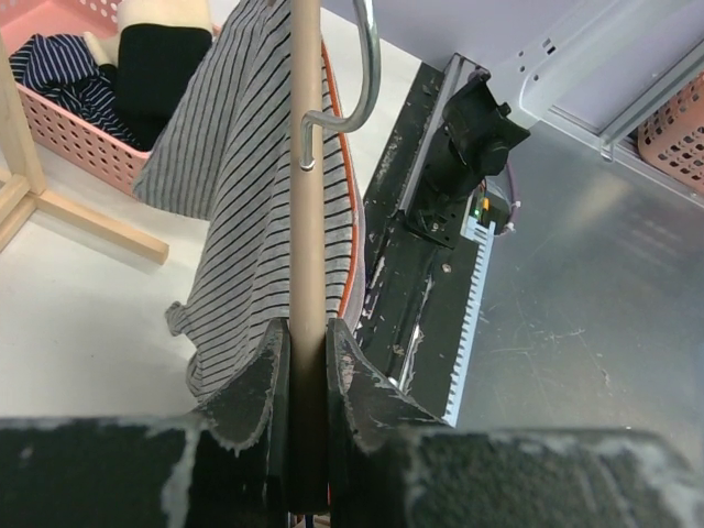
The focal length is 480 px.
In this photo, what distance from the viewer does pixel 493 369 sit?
0.528m

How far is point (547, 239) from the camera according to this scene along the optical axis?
66.5 centimetres

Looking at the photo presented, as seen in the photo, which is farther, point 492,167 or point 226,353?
point 492,167

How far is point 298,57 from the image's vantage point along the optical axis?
15.3cm

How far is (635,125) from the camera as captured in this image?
2.634 feet

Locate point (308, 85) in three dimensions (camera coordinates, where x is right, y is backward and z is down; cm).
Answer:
(-1.4, -14.9, -5.6)

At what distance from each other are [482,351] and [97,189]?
441 mm

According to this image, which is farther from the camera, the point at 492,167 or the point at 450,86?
the point at 450,86

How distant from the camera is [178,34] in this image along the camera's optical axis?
46.9cm

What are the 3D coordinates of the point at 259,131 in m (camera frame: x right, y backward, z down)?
(-0.035, -0.176, -0.050)

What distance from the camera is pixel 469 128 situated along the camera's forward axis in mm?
519

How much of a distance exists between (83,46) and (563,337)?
0.622 meters

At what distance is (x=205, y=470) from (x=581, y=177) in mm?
829

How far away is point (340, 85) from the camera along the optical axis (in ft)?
2.216

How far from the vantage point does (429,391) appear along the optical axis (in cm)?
48.4

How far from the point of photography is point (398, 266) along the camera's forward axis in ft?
1.808

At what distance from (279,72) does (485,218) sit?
51.9cm

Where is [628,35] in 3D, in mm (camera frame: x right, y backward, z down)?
(248, -445, -206)

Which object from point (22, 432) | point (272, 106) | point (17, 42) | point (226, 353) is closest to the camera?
point (22, 432)

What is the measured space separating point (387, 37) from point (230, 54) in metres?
0.720

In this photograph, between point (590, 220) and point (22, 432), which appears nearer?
point (22, 432)

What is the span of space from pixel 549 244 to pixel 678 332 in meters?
0.207

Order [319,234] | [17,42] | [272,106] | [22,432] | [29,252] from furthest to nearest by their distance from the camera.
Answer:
[17,42] → [29,252] → [272,106] → [319,234] → [22,432]
